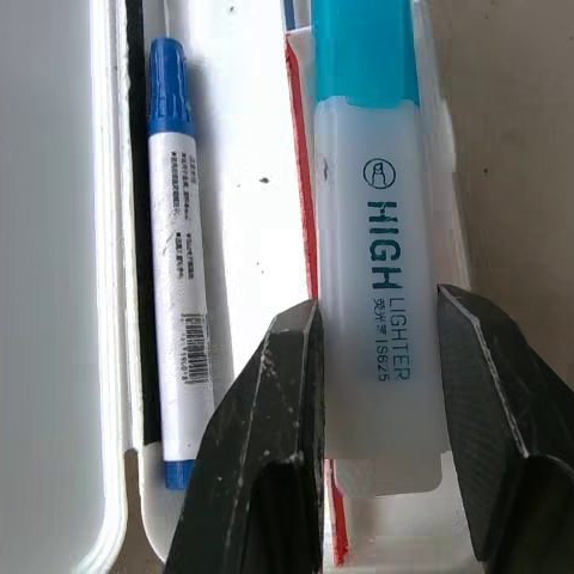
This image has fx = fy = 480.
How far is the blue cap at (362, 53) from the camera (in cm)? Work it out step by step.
True size: about 2.4 cm
Opposite edges: (316, 56), (414, 50)
Size in the image = sqrt((414 - 316)^2 + (56 - 50)^2) = 98 px
Depth = focal length * true size / size in the image = 480 * 2.4 / 98 = 11.8 cm
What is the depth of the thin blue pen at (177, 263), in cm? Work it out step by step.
True size: about 1.4 cm
Opposite edges: (153, 264), (202, 262)
Size in the image = sqrt((202 - 153)^2 + (264 - 262)^2) = 49 px
Depth = focal length * true size / size in the image = 480 * 1.4 / 49 = 13.7 cm
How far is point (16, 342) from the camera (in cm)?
11.7
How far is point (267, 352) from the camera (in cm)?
7.8
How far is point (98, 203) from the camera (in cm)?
13.3
